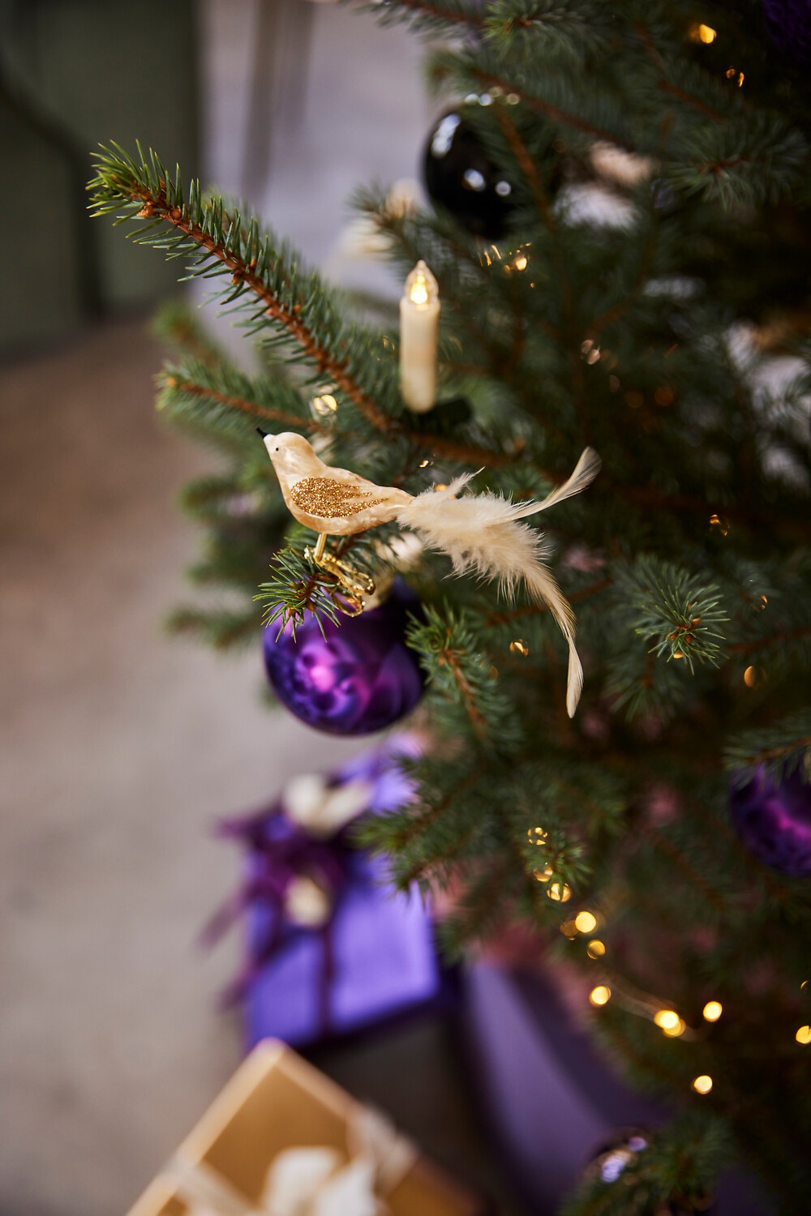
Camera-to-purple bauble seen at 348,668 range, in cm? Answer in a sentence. Seen from the camera, the purple bauble seen at 348,668 lies at a depth of 67.0 cm.
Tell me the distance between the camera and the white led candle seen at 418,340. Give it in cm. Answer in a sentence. In camera coordinates, the white led candle seen at 418,340 has a depth of 68.7 cm.
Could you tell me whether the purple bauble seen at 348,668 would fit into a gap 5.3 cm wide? Nope.
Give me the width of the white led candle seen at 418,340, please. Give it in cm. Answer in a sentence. Edge to edge, the white led candle seen at 418,340 spans 1.8 cm.
